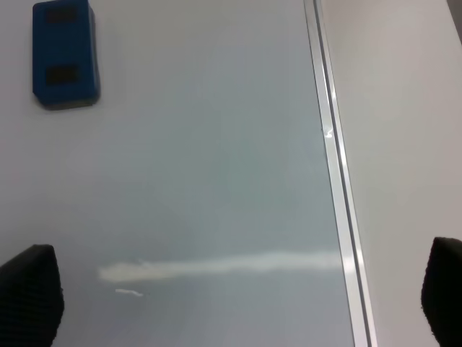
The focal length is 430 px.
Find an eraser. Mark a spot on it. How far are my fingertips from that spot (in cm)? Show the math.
Where the fingertips would meet: at (246, 288), depth ≈ 12.0 cm
Eraser: at (63, 53), depth ≈ 40.8 cm
Forward = object depth - fingertip depth = 40.8 - 12.0 = 28.8 cm
Right of the fingertips ≈ -15.9 cm
Down from the fingertips ≈ -14.5 cm
Distance = sqrt(forward^2 + right^2 + down^2) = sqrt(28.8^2 + (-15.9)^2 + (-14.5)^2) = 36.0 cm
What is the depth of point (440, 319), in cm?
11.2
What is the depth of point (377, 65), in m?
0.436
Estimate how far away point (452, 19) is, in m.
0.459
